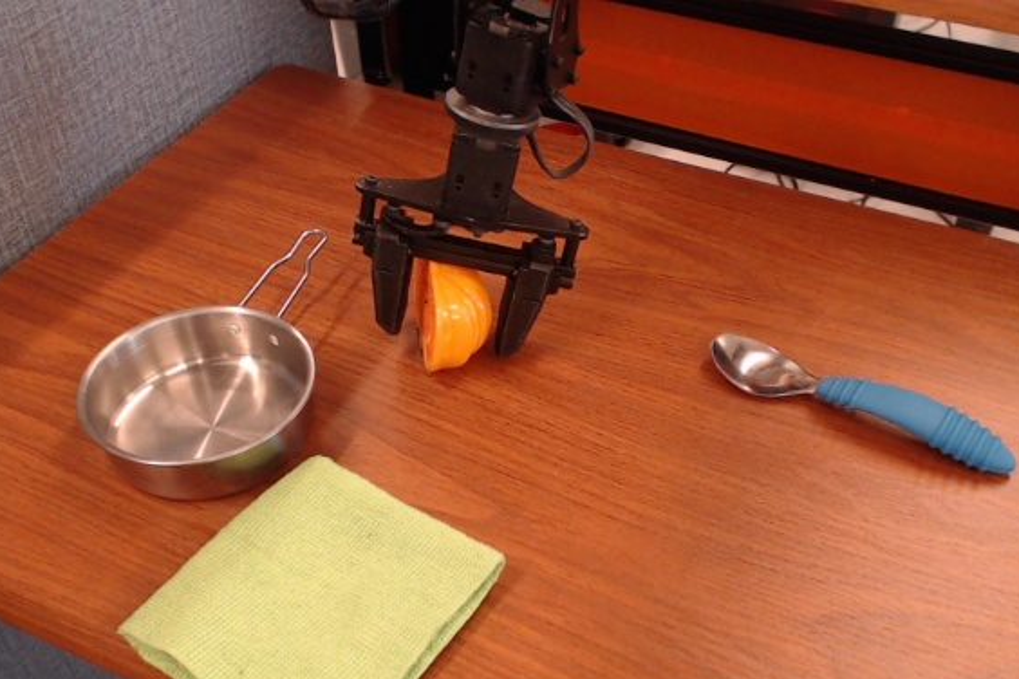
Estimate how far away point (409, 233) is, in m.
0.484
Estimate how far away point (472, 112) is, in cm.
44.2
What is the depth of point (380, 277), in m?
0.485
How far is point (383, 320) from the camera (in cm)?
50.0
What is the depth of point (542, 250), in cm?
48.6
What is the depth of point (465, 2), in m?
0.434
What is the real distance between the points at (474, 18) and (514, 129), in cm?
4.4
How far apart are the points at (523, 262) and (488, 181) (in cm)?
4.3
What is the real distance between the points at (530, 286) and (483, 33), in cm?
10.9
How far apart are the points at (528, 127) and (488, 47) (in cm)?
3.4
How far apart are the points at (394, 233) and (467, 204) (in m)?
0.034
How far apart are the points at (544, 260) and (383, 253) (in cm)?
7.0
